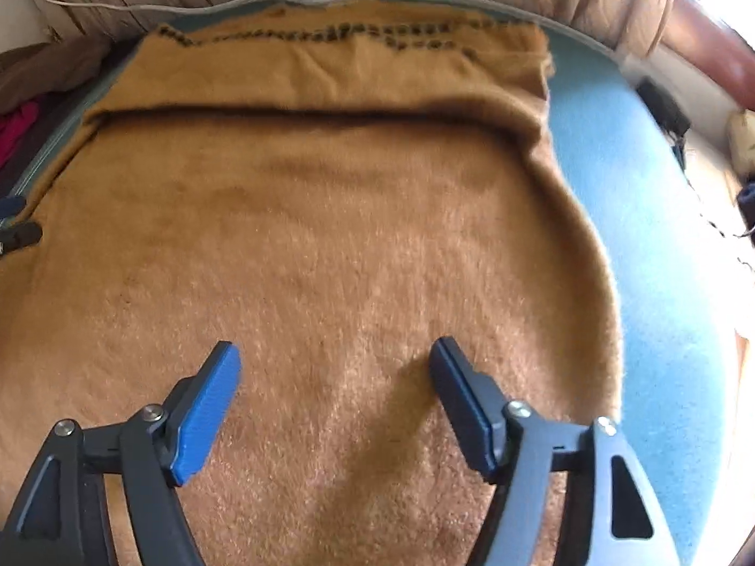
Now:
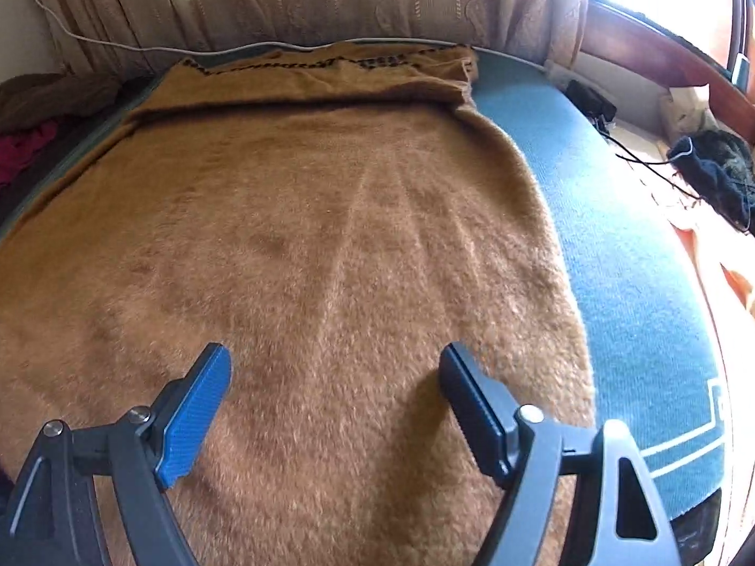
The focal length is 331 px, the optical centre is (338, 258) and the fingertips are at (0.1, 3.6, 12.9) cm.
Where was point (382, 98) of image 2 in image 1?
[415, 114]
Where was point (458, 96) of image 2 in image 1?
[534, 130]
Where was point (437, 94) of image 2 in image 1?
[502, 121]
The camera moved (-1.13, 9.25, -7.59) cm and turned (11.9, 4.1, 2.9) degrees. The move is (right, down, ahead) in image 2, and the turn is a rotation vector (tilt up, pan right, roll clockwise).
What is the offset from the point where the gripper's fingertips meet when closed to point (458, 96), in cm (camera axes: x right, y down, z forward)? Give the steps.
Same point in image 1: (534, 130)
Lens distortion: too large to triangulate
Estimated depth ≈ 23.5 cm
Right of the camera ≈ 9.8 cm
Down from the camera ≈ -13.3 cm
From the fingertips = (right, down, depth) - fingertips = (9.8, -13.3, 23.5) - (0.1, 3.6, 12.9) = (9.7, -16.9, 10.6) cm
Between the fingers? no
